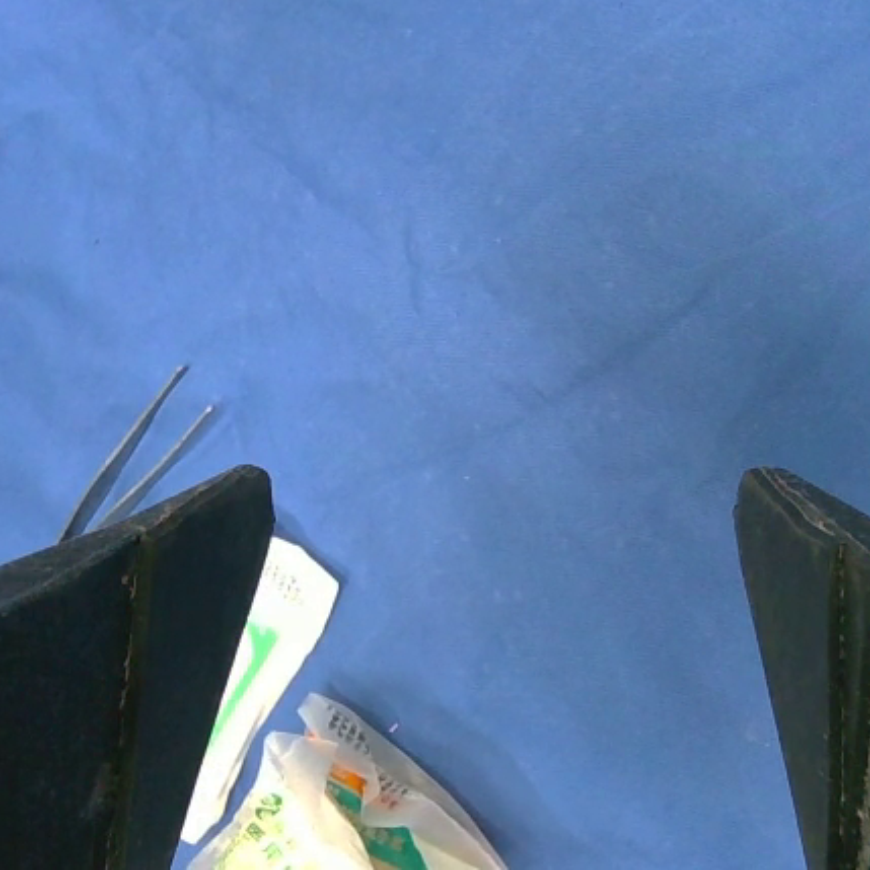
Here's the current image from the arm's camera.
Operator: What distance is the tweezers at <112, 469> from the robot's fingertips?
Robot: 21.8 centimeters.
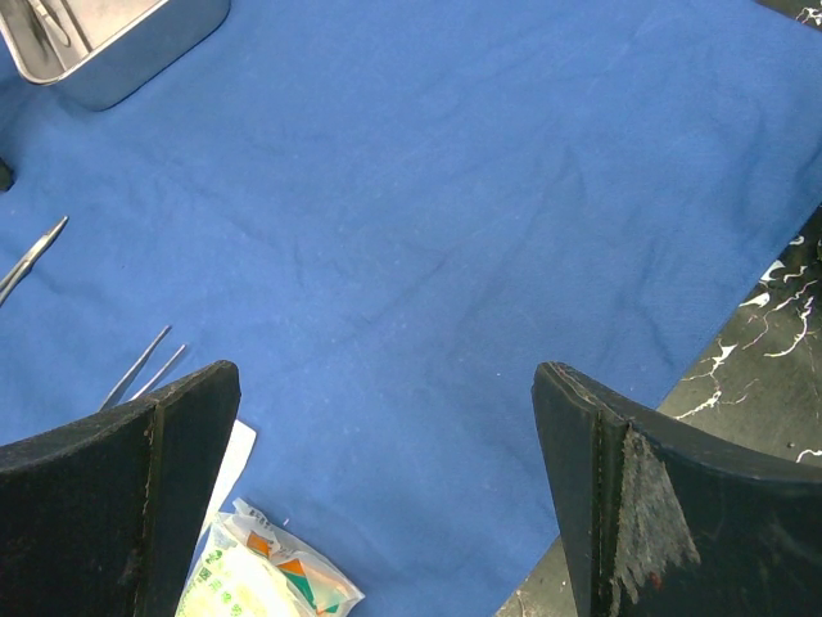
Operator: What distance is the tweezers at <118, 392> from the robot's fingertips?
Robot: 26.3 centimeters.
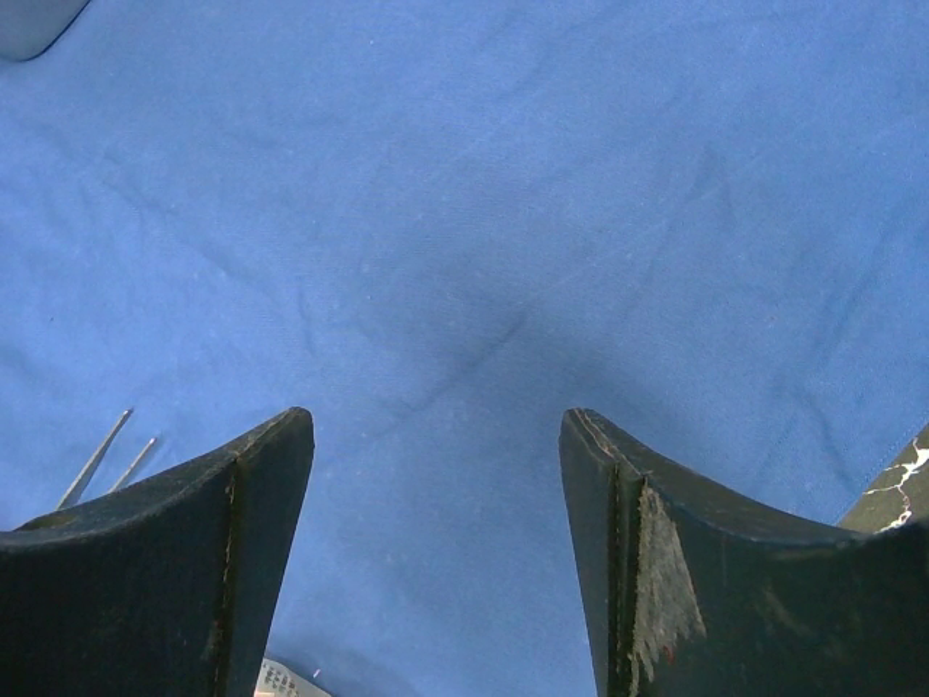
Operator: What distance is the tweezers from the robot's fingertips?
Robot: 21.8 centimeters.
